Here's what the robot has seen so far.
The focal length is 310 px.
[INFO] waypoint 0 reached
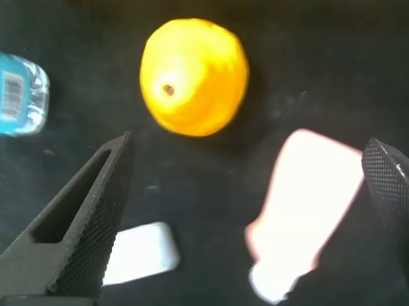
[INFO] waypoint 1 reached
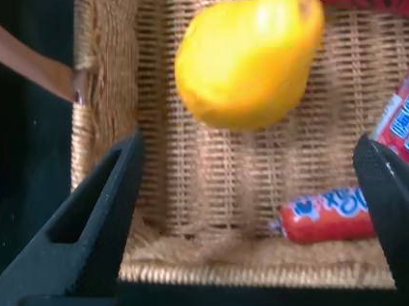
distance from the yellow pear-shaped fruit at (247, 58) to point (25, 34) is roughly 193 millimeters
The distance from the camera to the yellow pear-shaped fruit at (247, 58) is 138 millimeters.
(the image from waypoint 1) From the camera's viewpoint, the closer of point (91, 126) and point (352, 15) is point (91, 126).
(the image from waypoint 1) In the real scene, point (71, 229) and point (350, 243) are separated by 138 millimeters, point to point.
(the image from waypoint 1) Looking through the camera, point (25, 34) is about 246 millimeters away.
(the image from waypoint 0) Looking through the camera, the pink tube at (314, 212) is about 193 millimeters away.
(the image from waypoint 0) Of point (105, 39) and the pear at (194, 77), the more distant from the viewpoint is point (105, 39).
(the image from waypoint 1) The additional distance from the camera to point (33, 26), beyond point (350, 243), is 84 millimeters.
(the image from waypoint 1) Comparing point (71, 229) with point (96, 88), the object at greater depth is point (96, 88).
